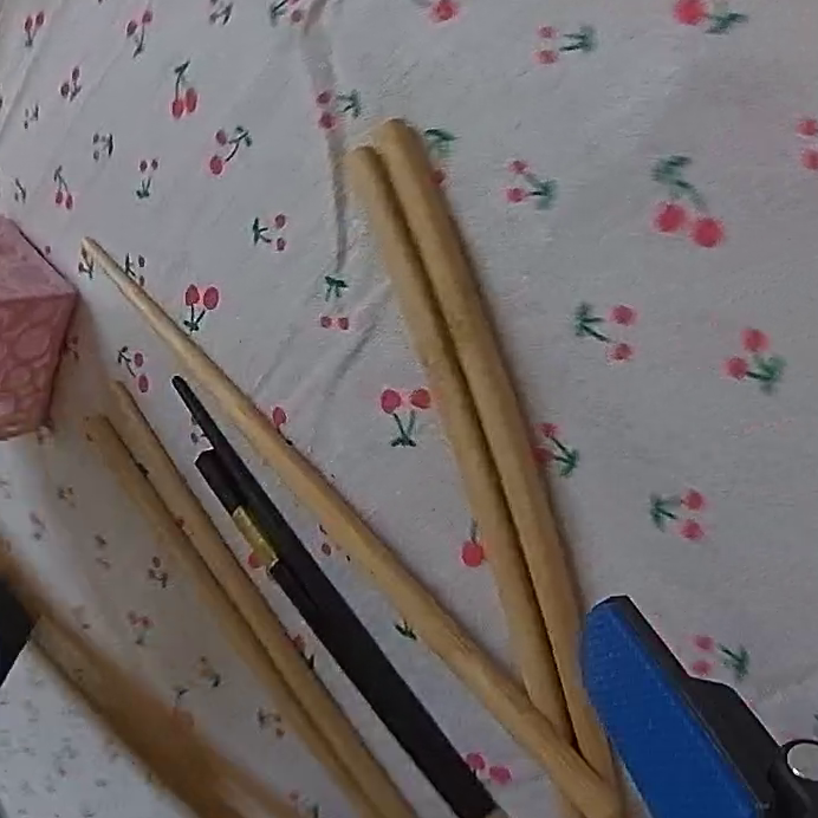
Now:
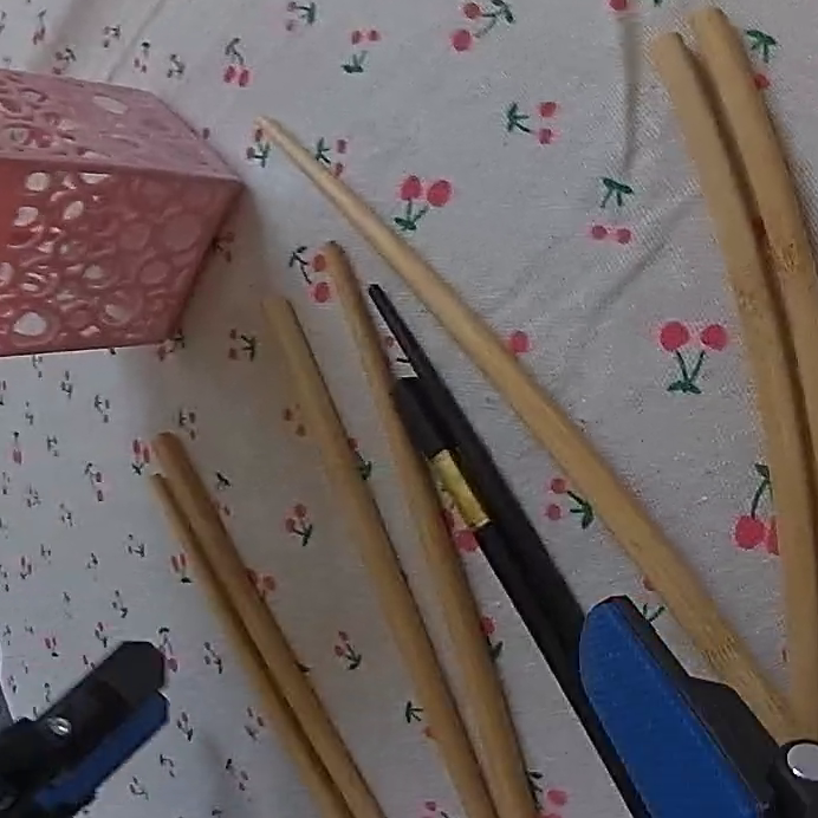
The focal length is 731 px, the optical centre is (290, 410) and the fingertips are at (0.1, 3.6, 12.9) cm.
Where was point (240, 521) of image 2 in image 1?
[118, 573]
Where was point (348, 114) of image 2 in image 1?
[143, 233]
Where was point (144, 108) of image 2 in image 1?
out of view
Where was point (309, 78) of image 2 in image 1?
[114, 202]
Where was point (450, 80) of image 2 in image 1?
[211, 201]
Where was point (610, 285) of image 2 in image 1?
[338, 363]
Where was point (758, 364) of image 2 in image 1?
[446, 418]
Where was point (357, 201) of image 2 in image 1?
[156, 308]
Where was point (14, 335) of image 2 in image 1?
out of view
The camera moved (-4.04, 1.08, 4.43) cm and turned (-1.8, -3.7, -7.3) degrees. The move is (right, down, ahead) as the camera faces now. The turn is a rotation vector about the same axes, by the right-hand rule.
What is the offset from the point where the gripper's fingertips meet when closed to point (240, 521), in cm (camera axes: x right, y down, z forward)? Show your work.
Match in image 1: (118, 573)
Lens distortion: too large to triangulate
Depth by eye ≈ 23.5 cm
Right of the camera = (x - centre x) × depth / focal length = (240 - 290) × 23.5 / 731 = -1.6 cm
Down from the camera = (y - centre y) × depth / focal length = (521 - 410) × 23.5 / 731 = 3.6 cm
Offset = (right, down, depth) - fingertips = (-1.6, 3.6, 23.5) - (0.1, 3.6, 12.9) = (-1.7, 0.0, 10.6) cm
Would closing now pinch that exact spot? no
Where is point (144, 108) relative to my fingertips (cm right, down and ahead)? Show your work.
Match in image 1: out of view, so can't triangulate
Depth by eye ≈ 23.3 cm
Right of the camera ≈ -5.0 cm
Down from the camera ≈ -10.4 cm
Offset = (right, down, depth) - fingertips = (-5.0, -10.4, 23.3) - (0.1, 3.6, 12.9) = (-5.1, -14.0, 10.4) cm
Would closing now pinch that exact spot? no
